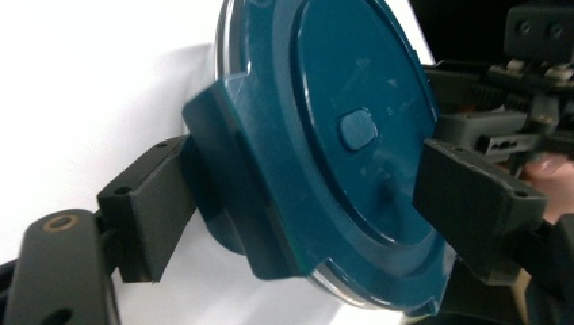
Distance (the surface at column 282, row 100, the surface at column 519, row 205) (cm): 6.1
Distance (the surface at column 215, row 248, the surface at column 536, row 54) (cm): 21.9
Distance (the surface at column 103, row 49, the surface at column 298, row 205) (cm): 9.8
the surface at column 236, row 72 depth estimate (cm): 6.8
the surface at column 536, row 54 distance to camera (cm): 18.1
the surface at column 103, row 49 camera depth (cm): 11.0
